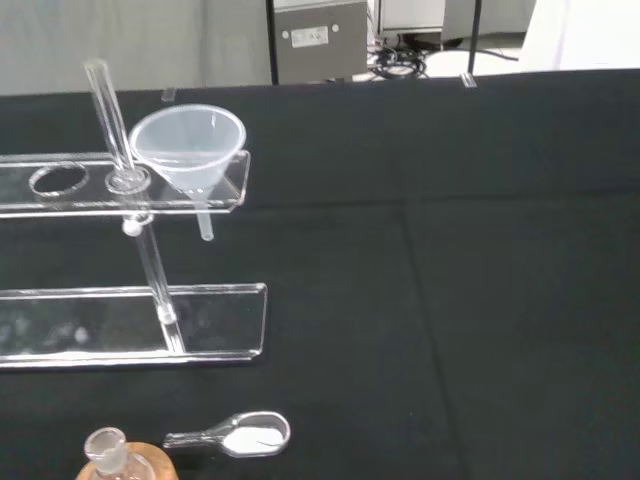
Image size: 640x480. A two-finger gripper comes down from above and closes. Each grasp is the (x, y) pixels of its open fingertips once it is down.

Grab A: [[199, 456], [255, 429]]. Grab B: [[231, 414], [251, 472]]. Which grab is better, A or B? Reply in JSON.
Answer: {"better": "B", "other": "finger_hits_object"}

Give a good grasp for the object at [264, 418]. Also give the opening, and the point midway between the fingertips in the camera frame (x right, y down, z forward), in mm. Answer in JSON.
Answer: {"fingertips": [[227, 470], [228, 416]], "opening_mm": 51, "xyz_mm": [-80, 171, 520]}

